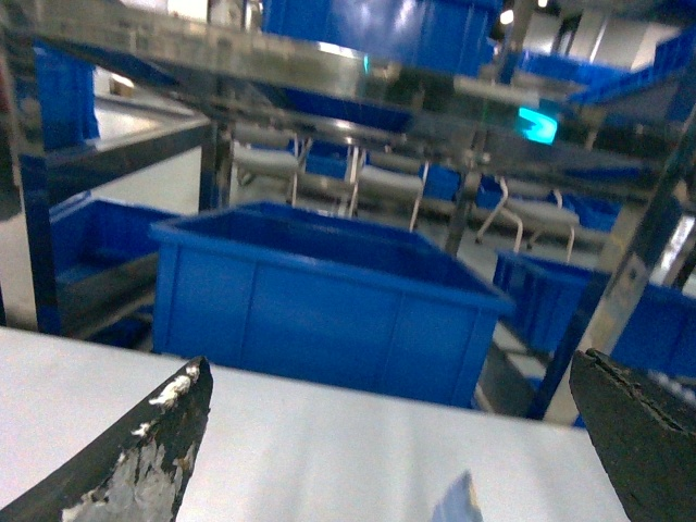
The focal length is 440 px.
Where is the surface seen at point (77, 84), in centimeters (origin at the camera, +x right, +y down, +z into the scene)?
(-44.5, -29.3, 68.3)

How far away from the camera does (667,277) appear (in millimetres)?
1235

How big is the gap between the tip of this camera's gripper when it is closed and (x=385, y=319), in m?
0.466

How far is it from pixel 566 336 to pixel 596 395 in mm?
469

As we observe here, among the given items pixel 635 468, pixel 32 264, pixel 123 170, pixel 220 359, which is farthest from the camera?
pixel 123 170

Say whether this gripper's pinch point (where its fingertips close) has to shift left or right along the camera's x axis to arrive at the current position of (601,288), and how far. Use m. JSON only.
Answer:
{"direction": "right", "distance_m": 0.251}

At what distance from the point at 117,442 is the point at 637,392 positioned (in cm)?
9.2

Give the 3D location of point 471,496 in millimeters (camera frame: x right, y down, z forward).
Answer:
(59, 120, 231)

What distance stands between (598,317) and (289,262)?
355mm

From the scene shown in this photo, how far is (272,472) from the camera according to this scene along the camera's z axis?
39.3 cm

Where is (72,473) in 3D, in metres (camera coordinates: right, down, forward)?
(-0.043, 0.030, 0.065)

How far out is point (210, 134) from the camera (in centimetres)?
110.4

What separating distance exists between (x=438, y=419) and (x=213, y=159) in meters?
0.925

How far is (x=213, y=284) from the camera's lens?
554 mm

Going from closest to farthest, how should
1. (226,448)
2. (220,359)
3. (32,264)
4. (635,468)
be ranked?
(635,468) → (226,448) → (32,264) → (220,359)

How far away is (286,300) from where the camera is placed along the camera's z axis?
0.559 metres

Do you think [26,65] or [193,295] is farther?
[193,295]

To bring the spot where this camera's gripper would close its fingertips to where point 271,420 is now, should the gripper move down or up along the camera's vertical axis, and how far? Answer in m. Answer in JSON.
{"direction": "down", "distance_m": 0.132}

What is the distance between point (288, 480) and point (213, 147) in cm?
95.6

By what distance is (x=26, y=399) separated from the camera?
1.351 ft

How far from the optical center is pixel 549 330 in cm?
95.8

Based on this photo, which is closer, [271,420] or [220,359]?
[271,420]

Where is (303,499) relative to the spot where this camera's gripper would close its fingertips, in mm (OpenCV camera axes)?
(-58, 176, 276)

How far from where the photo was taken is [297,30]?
2.156 ft

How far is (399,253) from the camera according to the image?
2.939 ft

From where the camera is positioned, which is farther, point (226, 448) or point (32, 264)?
point (32, 264)

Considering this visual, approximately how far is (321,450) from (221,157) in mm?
920
